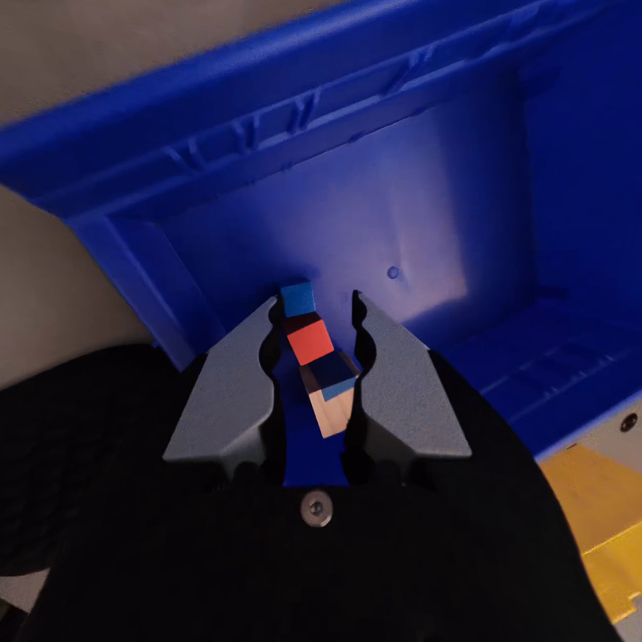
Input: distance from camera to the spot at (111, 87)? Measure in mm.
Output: 62mm
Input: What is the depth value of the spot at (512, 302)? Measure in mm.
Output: 247mm
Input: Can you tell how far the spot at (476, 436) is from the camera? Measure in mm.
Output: 67mm
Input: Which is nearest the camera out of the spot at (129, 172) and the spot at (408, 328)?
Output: The spot at (129, 172)
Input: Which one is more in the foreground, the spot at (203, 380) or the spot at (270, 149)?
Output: The spot at (203, 380)
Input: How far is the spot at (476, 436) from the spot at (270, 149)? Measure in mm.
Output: 136mm
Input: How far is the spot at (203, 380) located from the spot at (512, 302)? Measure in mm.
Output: 270mm
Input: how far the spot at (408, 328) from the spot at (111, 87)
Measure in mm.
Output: 212mm
